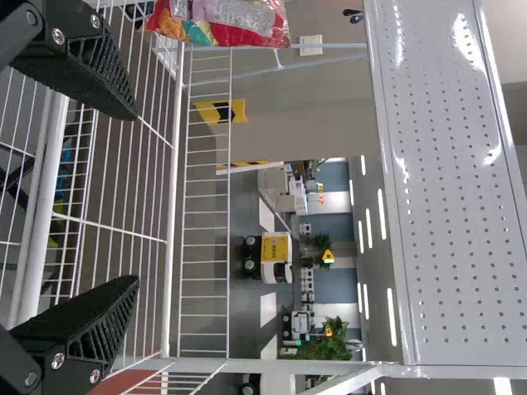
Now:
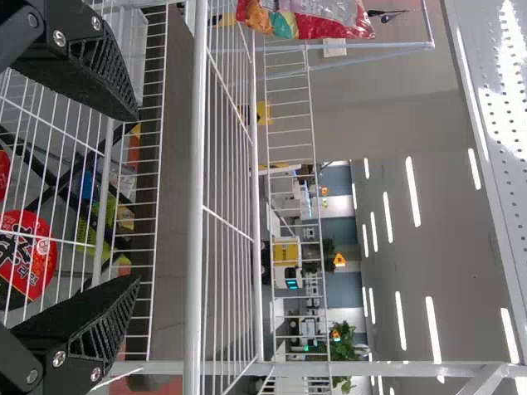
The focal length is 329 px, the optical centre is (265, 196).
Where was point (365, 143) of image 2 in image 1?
[362, 140]
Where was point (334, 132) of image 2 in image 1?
[331, 128]
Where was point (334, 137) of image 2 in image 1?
[330, 133]
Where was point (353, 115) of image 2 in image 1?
[351, 112]
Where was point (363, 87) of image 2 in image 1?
[360, 84]
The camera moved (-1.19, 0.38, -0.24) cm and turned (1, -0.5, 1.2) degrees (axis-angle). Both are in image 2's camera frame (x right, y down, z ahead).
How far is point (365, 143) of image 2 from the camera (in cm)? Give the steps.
In image 1: (362, 140)
Lens distortion: small
Without the rotation = (362, 140) rotated by (-1, 0.5, -1.2) degrees = (364, 144)
Shift in x = 364 - 365 = -1 px, too small to triangulate
Estimated depth ≈ 202.0 cm
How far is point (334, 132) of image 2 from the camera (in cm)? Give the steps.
In image 1: (331, 128)
Lens distortion: small
Without the rotation = (331, 128) rotated by (-1, 0.5, -1.2) degrees = (332, 132)
Shift in x = 332 - 334 = -2 px, too small to triangulate
Estimated depth ≈ 188.9 cm
